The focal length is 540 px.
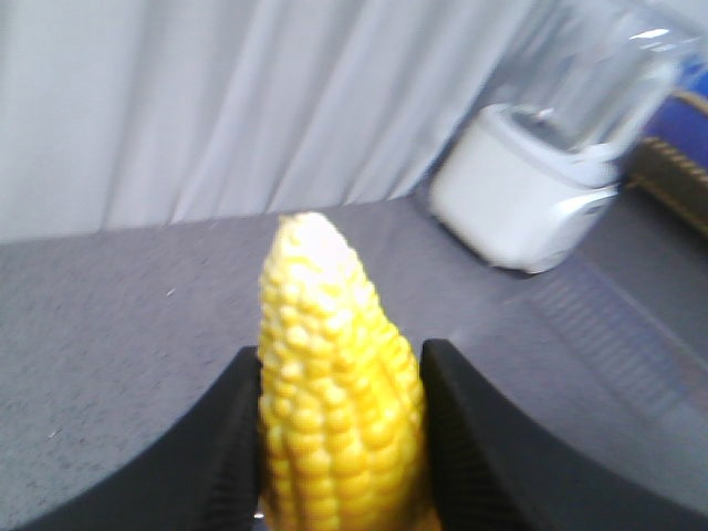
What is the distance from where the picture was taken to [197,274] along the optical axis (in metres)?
0.561

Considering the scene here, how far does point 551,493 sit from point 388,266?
0.644 m

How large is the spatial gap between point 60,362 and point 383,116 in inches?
18.06

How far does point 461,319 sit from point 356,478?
611 mm

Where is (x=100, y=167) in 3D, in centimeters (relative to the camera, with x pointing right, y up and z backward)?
(-22.0, 6.8, -50.2)

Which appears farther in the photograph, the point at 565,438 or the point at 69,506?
the point at 565,438

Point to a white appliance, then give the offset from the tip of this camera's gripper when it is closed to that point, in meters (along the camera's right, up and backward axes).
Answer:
(530, 210), offset (0.253, 0.072, -0.616)

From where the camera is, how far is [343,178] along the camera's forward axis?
0.743 meters

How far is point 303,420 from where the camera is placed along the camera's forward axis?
0.311 feet

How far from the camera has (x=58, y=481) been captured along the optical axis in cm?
37.5

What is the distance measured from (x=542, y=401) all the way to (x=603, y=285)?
334 millimetres

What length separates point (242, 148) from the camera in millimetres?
594

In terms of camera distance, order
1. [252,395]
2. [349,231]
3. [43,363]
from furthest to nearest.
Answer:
1. [349,231]
2. [43,363]
3. [252,395]

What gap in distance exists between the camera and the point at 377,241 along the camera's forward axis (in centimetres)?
73.9

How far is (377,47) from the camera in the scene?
609 mm

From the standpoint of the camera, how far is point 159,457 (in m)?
0.076

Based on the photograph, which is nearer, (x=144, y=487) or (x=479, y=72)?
(x=144, y=487)

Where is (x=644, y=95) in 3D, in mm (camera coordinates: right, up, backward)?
(399, 193, -727)
